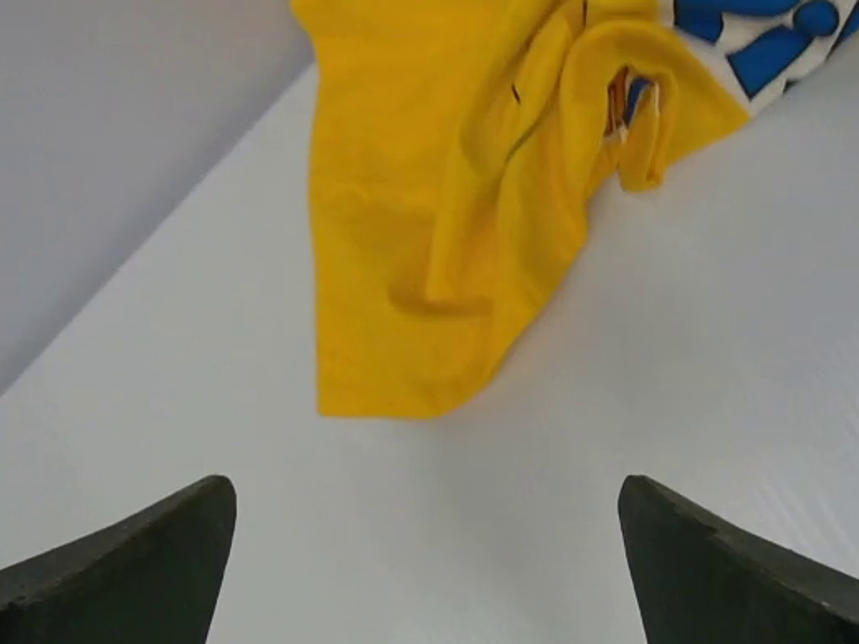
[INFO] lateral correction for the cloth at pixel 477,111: right
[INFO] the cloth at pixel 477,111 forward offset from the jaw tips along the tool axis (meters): 0.224
